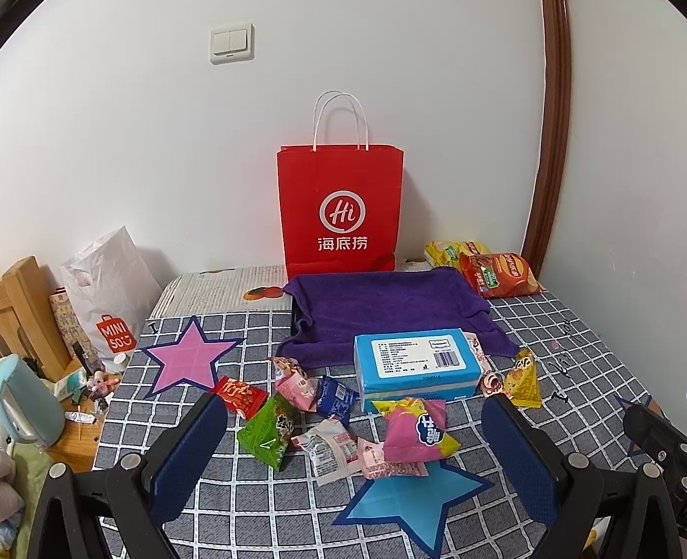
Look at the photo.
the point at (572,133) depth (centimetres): 57
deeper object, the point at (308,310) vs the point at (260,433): point at (308,310)
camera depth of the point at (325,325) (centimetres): 50
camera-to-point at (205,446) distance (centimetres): 8
